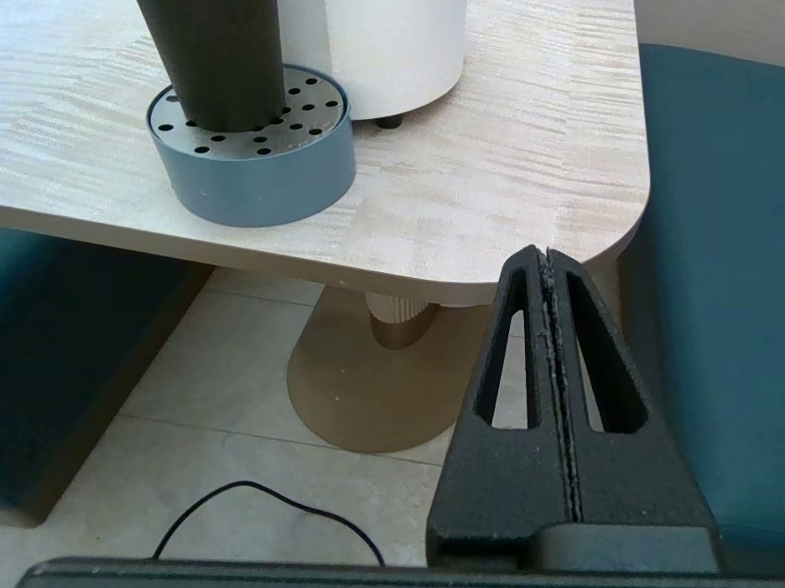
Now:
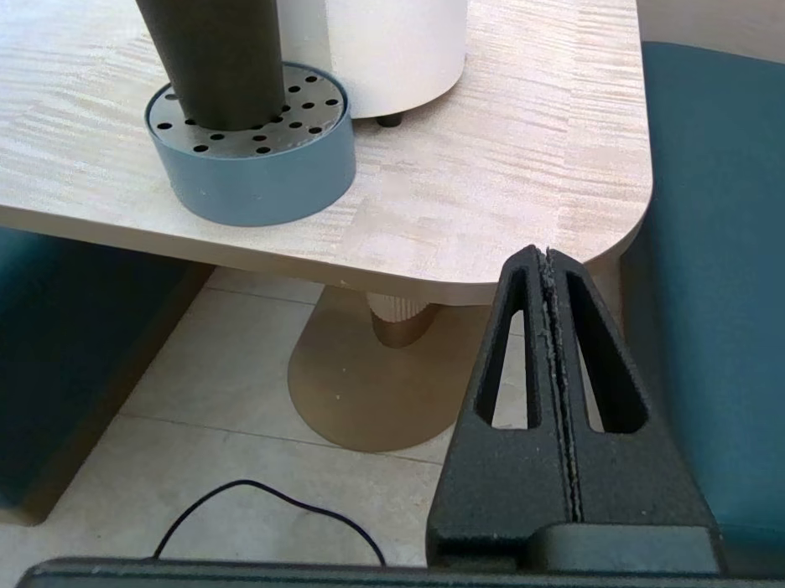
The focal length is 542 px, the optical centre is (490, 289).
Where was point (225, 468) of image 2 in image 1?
[224, 469]
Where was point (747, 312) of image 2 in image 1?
[745, 313]
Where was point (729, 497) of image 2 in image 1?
[727, 496]
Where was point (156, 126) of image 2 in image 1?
[157, 127]
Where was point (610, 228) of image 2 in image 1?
[608, 228]
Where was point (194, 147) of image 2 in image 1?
[196, 149]
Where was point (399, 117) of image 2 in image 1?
[398, 119]
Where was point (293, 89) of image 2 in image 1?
[294, 91]
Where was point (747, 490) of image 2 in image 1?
[745, 490]
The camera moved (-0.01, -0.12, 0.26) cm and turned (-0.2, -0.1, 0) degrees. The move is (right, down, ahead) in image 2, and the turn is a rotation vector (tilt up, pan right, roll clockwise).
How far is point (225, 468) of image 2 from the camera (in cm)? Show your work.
Match in image 1: (224, 469)
Lens distortion: small
With the camera's turn undone = (224, 469) rotated by (0.2, 0.1, 0) degrees = (225, 467)
Shift in y = 467 − 468 = -1 px, too small to triangulate
Estimated depth ≈ 92.2 cm
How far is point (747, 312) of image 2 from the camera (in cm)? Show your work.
Match in image 1: (745, 313)
Lens distortion: small
With the camera's turn undone = (745, 313) rotated by (0.2, 0.1, 0) degrees = (746, 311)
Shift in x = 746 − 747 = -1 px, too small to triangulate
Estimated depth ≈ 71.5 cm
